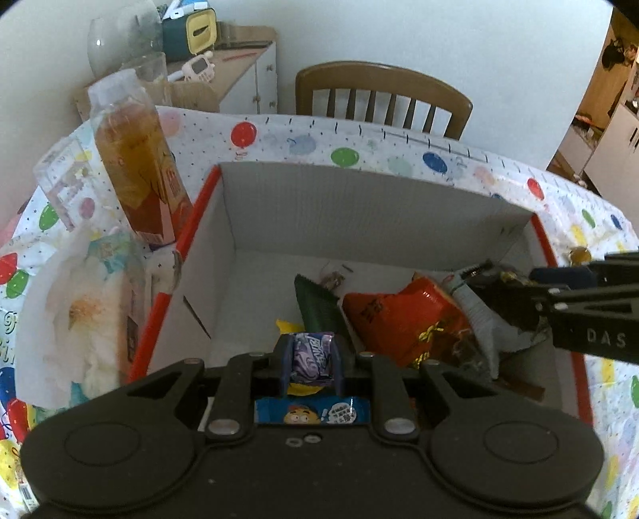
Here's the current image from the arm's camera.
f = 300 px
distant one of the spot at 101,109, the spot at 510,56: The spot at 510,56.
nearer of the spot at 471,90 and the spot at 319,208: The spot at 319,208.
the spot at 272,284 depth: 27.6 centimetres.
